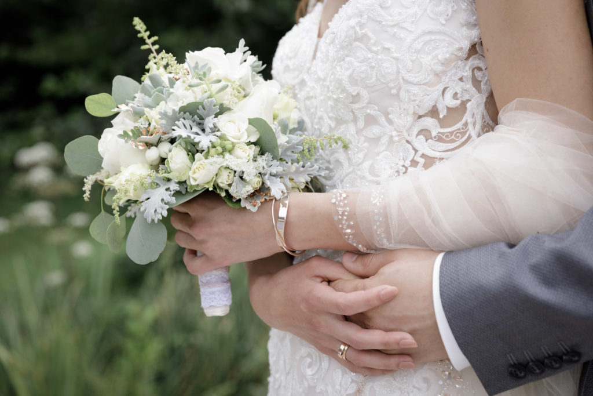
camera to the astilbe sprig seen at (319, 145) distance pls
77.7cm
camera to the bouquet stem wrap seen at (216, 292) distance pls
86.6cm
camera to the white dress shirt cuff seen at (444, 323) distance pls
68.1cm
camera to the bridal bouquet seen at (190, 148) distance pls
76.2cm
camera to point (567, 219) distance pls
68.7cm
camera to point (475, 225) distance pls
69.9cm
